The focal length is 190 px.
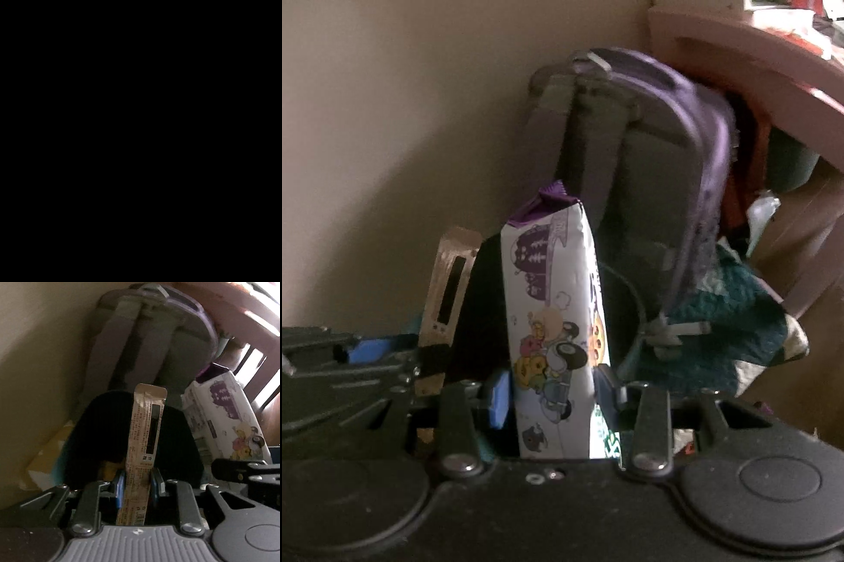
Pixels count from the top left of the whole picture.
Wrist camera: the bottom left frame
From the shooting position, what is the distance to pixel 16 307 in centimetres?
24.4

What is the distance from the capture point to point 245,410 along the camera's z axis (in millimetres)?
152

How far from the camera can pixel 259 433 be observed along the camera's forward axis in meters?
0.146

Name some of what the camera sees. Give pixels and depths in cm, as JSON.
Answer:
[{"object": "cream wall", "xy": [2, 349], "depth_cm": 27.2}, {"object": "teal outer wall", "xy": [59, 466], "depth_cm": 27.4}, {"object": "bag", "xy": [224, 416], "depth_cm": 15.3}]

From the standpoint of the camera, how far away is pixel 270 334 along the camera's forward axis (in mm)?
408

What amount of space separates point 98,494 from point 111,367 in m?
0.360

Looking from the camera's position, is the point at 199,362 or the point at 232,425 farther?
the point at 199,362

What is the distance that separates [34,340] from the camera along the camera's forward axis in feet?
1.079

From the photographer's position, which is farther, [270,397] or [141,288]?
[270,397]

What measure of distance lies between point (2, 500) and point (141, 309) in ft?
2.306

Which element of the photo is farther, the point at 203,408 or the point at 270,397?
the point at 270,397

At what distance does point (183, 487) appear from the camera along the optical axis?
95mm

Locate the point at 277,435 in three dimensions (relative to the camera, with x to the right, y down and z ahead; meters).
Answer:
(1.007, 0.087, 1.102)

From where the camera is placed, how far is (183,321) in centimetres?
31.3

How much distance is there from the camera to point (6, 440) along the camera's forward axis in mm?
403

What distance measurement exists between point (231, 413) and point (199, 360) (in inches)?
9.45

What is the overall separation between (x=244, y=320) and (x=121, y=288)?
0.374 meters

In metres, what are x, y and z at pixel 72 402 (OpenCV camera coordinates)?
(-0.217, -0.064, 0.576)
